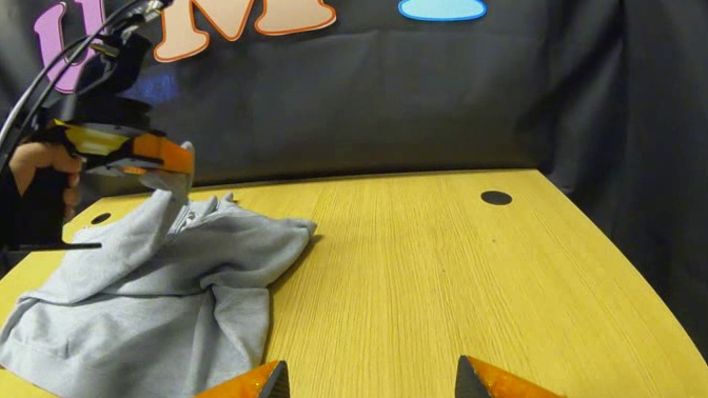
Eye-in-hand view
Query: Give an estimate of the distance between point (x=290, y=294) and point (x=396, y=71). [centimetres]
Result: About 47.5 centimetres.
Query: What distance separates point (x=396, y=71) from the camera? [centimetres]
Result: Looks like 58.6 centimetres.
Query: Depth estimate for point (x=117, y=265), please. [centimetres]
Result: Roughly 35.8 centimetres.
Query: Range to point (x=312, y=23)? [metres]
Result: Looks like 0.555 metres.
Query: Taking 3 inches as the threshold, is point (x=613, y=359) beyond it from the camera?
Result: Yep.
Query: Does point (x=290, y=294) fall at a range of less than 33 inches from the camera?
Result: Yep.
